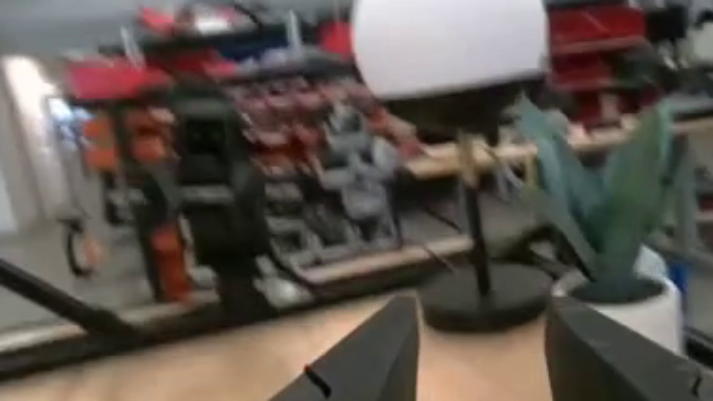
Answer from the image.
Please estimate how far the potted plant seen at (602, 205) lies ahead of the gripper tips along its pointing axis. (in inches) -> 13.0 in
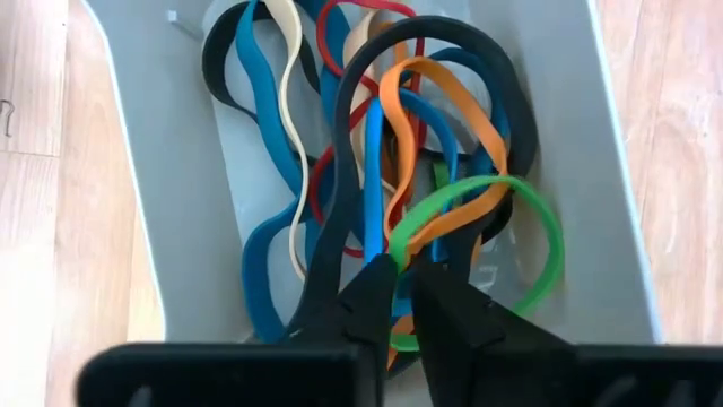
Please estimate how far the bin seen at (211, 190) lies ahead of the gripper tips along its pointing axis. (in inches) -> 2.3 in
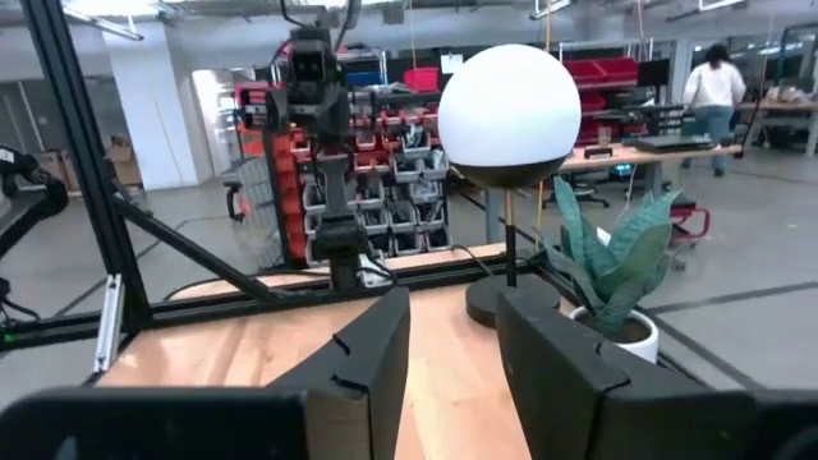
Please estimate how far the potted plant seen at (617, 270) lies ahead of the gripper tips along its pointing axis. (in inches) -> 11.0 in
